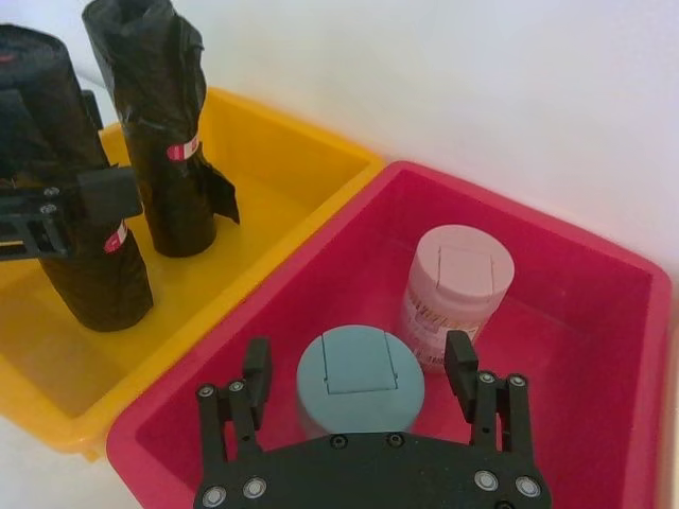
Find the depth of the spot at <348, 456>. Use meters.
around 0.10 metres
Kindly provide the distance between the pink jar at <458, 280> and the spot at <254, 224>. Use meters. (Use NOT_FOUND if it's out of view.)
around 0.18 metres
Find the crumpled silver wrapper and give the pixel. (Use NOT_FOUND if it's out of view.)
NOT_FOUND
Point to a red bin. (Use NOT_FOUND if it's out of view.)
<552, 446>
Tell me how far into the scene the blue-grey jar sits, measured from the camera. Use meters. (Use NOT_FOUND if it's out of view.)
around 0.16 metres
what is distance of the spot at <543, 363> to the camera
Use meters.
around 0.26 metres
